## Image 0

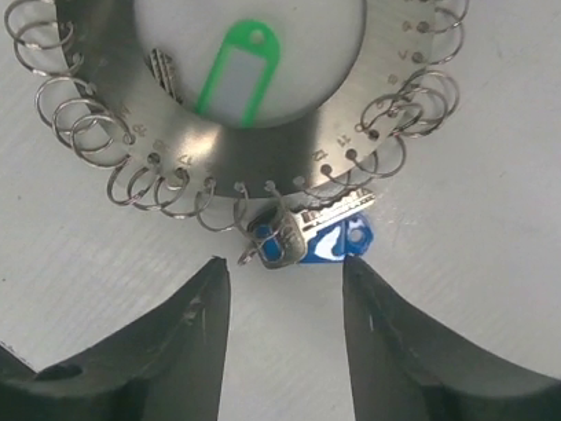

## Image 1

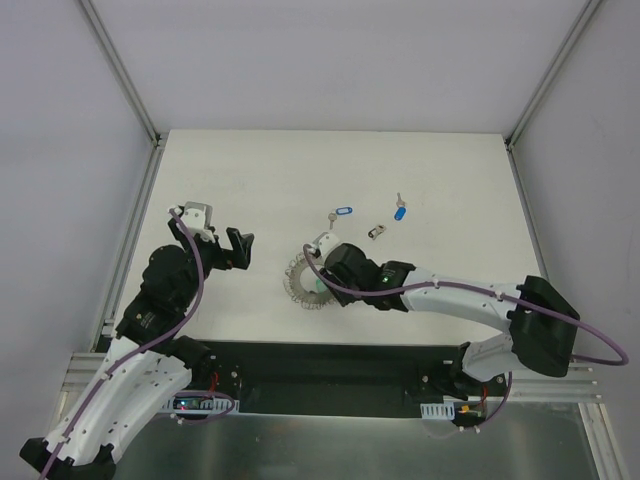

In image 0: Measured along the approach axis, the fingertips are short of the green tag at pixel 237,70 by 8.8 centimeters.
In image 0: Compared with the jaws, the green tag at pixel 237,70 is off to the left.
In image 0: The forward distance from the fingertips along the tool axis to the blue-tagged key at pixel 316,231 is 4.9 centimeters.
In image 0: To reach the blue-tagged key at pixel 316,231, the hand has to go right.
